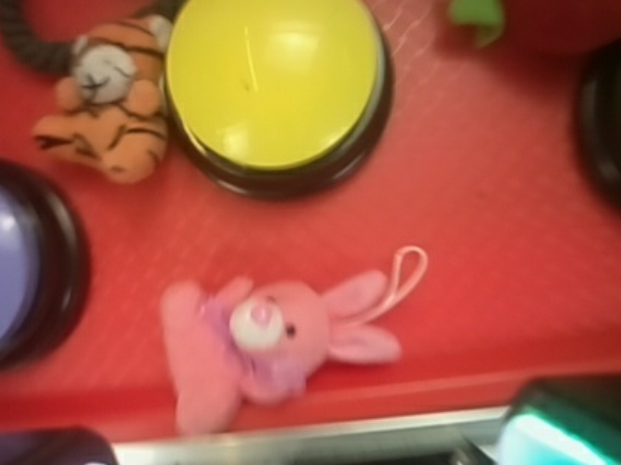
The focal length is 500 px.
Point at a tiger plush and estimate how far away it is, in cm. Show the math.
Location: (108, 129)
Edges: (90, 165), (148, 17)
Apparent size = √((148 − 90)² + (165 − 17)²) = 159 px
Real size ≈ 5.8 cm
Depth = focal length × real size ÷ apparent size = 500 × 5.8 ÷ 159 = 18.2 cm
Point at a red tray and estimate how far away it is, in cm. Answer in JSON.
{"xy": [544, 283], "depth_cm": 19.6}
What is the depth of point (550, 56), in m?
0.194
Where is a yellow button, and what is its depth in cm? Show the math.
Location: (275, 52)
Edges: (174, 31), (372, 97)
Apparent size = √((372 − 174)² + (97 − 31)²) = 209 px
Real size ≈ 7.1 cm
Depth = focal length × real size ÷ apparent size = 500 × 7.1 ÷ 209 = 17.0 cm
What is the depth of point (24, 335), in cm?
18.4
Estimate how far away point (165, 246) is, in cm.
20.2
